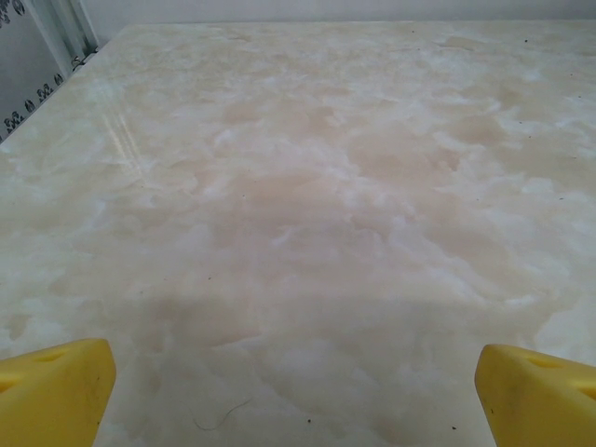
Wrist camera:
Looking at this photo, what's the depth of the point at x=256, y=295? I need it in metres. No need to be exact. Estimated at 0.18 metres.
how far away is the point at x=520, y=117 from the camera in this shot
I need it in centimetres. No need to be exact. Its depth is about 26 centimetres.
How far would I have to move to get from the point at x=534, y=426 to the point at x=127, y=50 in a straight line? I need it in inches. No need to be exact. About 17 inches.
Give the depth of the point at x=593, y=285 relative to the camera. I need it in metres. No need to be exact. Its depth is about 0.17 metres.
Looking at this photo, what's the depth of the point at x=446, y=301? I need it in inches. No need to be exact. 7 inches from the camera.
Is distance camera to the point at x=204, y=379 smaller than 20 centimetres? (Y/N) Y.
